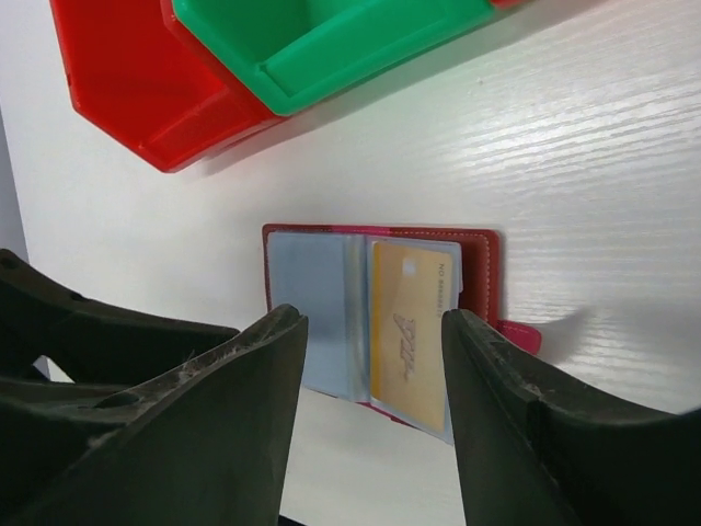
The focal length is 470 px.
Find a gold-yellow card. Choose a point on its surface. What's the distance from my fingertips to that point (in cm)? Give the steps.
Where the fingertips would meet: at (371, 319), depth ~ 14.9 cm
Gold-yellow card: at (411, 279), depth ~ 23.3 cm
Ahead = object depth - fingertip depth = 23.3 - 14.9 = 8.4 cm
Right of the fingertips ~ 1.8 cm
Down from the fingertips ~ -0.9 cm
Distance = sqrt(ahead**2 + right**2 + down**2) = sqrt(8.4**2 + 1.8**2 + (-0.9)**2) = 8.6 cm
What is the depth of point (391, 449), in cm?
26.9
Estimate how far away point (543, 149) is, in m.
0.20
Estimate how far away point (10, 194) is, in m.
0.61
